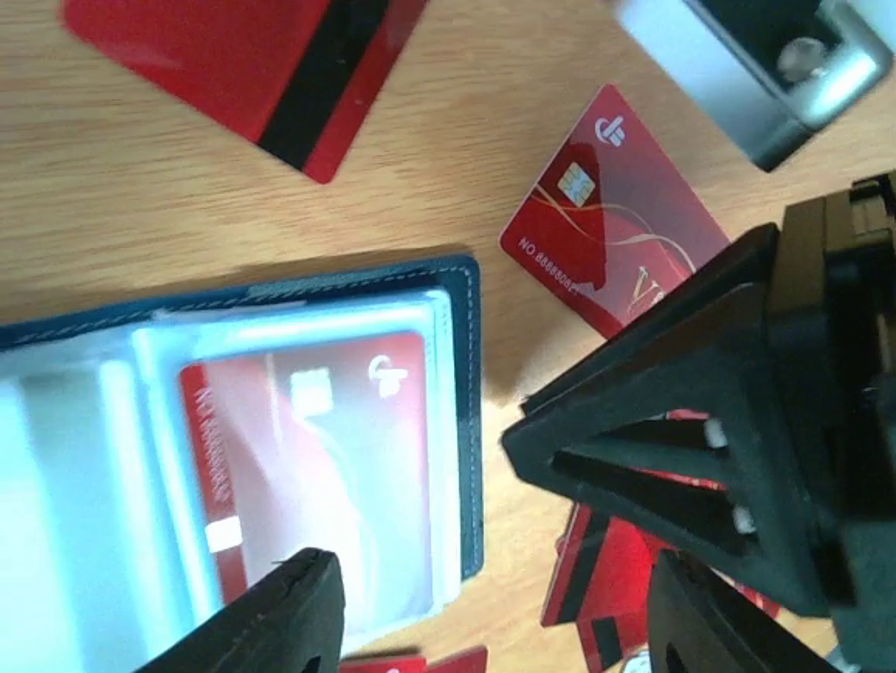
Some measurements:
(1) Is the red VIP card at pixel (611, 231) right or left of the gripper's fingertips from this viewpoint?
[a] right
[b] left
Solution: a
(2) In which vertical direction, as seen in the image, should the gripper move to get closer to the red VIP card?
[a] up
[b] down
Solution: a
